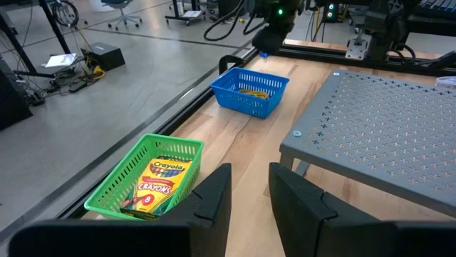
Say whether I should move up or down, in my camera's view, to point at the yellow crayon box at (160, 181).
Down.
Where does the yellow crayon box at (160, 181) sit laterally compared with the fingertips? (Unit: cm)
11.5 cm left.
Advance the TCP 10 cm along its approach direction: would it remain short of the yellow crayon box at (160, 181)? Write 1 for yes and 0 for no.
1
